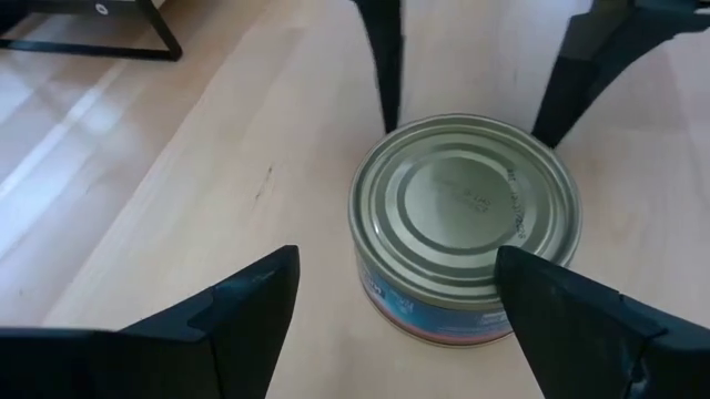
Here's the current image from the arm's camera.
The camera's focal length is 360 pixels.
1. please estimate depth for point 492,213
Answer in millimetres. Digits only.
115
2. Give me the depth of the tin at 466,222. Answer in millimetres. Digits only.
115
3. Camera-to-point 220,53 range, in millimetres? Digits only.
249
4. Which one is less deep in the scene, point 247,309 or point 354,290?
point 247,309
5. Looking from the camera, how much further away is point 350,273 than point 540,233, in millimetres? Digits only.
51
